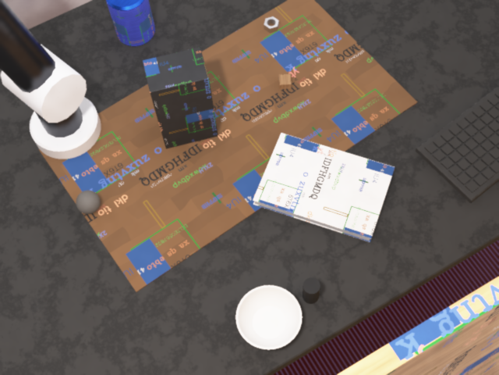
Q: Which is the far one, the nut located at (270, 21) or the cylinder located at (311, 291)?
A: the nut
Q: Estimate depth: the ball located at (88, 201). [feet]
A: about 4.0 feet
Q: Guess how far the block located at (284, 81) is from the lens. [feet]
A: about 4.4 feet
